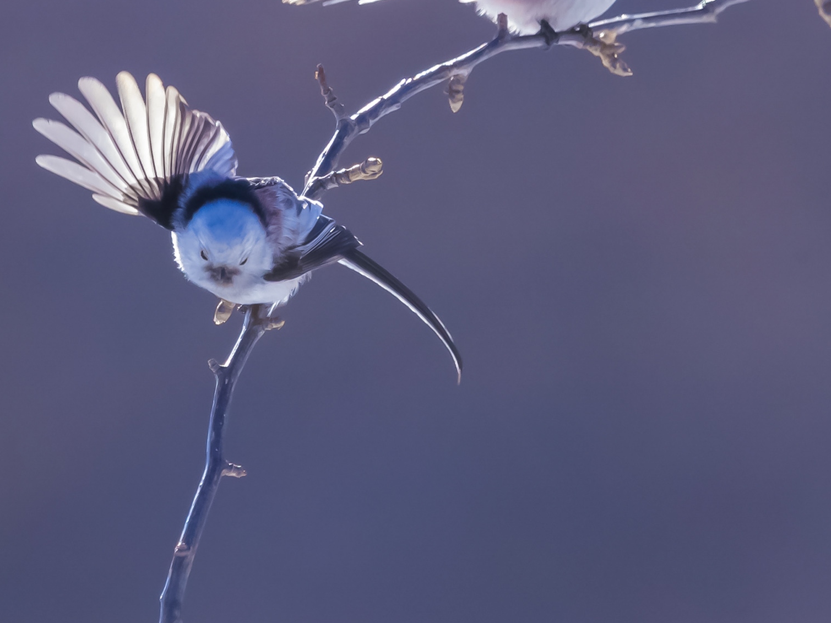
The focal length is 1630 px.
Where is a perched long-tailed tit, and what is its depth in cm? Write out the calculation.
Pixel: (204, 198)
Edge pixels: (52, 102), (459, 356)
Apparent size = √((459 - 52)² + (356 - 102)²) = 480 px
Real size ≈ 16.5 cm
Depth = focal length × real size / apparent size = 1630 × 16.5 / 480 = 56.0 cm
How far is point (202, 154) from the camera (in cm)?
57.8
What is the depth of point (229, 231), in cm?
54.5
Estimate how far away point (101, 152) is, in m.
0.558
